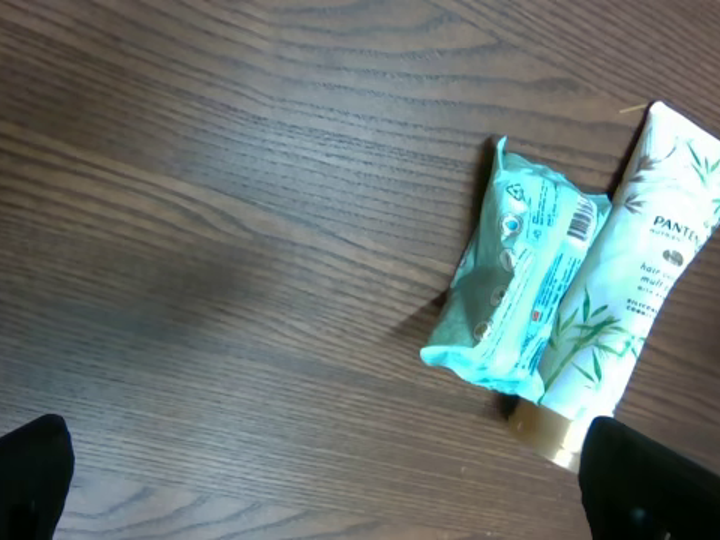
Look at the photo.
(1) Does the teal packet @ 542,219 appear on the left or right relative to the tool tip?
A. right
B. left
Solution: A
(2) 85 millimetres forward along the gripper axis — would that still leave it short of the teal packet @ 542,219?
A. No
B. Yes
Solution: B
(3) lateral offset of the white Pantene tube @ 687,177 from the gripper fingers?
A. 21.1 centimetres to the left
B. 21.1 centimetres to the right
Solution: B
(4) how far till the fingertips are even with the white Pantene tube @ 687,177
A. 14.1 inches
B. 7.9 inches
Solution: B
